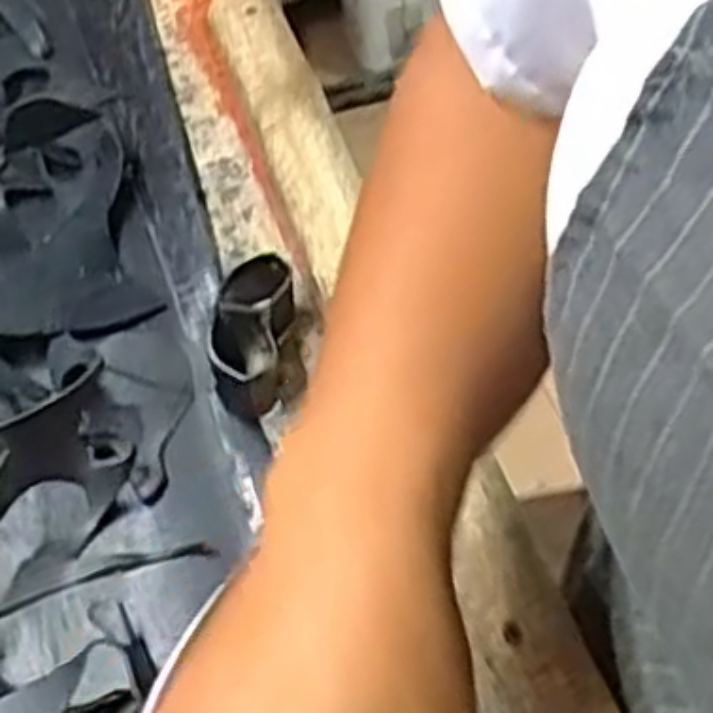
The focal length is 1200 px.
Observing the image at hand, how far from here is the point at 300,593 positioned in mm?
319

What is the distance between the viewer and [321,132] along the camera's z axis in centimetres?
63.0

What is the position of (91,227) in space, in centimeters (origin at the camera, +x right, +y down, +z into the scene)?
(-14.7, -7.2, 65.3)

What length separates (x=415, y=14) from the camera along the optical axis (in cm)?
229.7

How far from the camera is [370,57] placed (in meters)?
2.302

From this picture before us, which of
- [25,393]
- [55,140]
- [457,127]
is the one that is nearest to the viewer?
[457,127]

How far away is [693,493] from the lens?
25.2cm

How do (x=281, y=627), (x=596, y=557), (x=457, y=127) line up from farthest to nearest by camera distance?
(x=596, y=557)
(x=457, y=127)
(x=281, y=627)

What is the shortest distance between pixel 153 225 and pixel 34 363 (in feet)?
0.348

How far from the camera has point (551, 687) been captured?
421 mm

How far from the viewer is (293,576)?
0.324 m

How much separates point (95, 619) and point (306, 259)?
8.08 inches

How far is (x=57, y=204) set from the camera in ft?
2.216

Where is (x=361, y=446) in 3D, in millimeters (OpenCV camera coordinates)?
(1, 26, 347)

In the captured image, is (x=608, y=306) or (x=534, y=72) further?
(x=534, y=72)

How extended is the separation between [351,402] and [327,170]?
0.279 m

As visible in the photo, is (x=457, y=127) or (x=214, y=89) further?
(x=214, y=89)

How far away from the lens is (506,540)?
1.501 ft

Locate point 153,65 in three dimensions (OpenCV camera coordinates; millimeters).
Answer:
(-129, -186, 755)

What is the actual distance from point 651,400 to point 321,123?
40.3 cm

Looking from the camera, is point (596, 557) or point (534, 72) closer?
point (534, 72)

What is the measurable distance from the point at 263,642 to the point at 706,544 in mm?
120

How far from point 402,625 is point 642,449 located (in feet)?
0.280
